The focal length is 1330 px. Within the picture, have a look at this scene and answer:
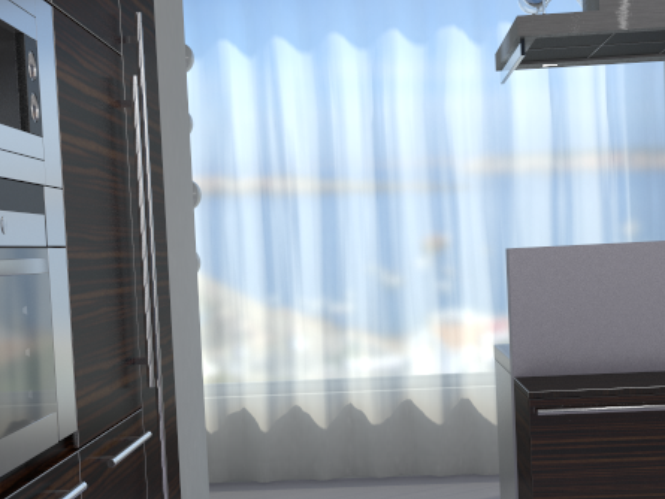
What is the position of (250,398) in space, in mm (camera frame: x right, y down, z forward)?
(-476, 860, 7613)

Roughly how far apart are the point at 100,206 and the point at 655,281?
2.10 m

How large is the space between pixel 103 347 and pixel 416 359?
442 cm

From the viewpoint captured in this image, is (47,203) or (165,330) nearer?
(47,203)

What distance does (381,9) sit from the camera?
759cm

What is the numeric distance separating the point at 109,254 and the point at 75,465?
692 mm

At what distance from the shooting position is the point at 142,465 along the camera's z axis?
3.72 metres

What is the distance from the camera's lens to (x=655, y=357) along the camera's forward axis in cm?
459

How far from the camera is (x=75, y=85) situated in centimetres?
316

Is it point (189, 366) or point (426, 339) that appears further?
point (426, 339)

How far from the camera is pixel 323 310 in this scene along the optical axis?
7543mm

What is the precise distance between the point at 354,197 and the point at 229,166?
74cm

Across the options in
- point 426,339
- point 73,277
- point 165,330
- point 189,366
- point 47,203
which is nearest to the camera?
point 47,203

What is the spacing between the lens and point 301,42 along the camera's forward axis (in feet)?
24.8

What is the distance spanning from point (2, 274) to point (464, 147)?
17.6 ft

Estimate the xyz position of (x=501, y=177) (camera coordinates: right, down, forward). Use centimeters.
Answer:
(95, -40, 754)

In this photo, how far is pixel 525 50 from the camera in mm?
4718

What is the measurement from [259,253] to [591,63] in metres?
2.64

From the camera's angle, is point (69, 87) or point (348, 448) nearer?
point (69, 87)

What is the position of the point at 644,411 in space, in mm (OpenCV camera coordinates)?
(966, 503, 4121)

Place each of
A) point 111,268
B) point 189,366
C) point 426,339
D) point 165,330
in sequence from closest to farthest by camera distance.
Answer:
point 111,268
point 165,330
point 189,366
point 426,339

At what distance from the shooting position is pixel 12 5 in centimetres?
265

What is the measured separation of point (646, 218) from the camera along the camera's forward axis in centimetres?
750
